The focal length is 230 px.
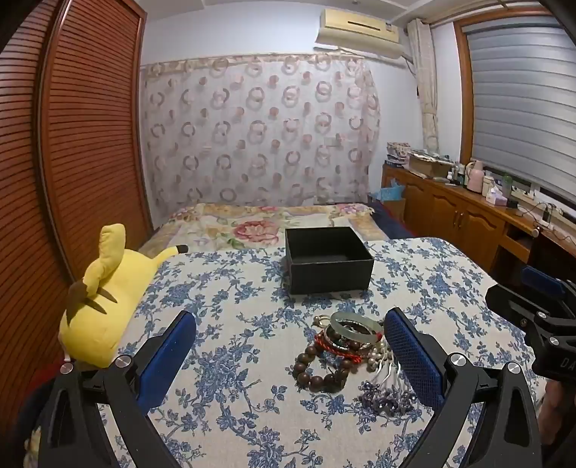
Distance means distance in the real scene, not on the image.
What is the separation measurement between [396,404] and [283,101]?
223.7 centimetres

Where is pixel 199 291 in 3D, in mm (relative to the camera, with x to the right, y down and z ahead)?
(-147, 94, 358)

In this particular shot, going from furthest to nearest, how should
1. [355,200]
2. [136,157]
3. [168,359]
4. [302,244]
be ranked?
[355,200] → [136,157] → [302,244] → [168,359]

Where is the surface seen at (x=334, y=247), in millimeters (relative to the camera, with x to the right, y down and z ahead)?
(93, 27, 455)

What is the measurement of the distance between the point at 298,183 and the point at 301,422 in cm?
217.9

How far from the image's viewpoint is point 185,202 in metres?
2.139

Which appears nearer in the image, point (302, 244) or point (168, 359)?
point (168, 359)

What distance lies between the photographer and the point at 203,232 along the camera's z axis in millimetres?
1199

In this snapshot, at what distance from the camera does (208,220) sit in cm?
133.9

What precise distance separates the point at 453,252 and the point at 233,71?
7.182ft

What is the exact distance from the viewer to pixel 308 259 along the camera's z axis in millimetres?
452

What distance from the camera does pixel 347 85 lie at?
1.882 metres

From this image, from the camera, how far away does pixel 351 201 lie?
7.719 feet

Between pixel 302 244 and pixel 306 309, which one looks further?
pixel 302 244

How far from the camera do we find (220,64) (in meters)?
1.674

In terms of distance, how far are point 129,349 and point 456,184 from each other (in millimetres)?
2149

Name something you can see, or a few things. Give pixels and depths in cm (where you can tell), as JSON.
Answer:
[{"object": "yellow plush toy", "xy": [101, 310], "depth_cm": 39.7}, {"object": "slatted wooden wardrobe", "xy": [63, 140]}, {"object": "brown wooden bead bracelet", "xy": [319, 371]}, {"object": "purple beaded hairpin", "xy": [385, 397], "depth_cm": 18.5}, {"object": "pale green jade bangle", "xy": [356, 326]}, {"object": "bed", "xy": [260, 223], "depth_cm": 136.0}]

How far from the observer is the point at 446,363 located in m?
0.056
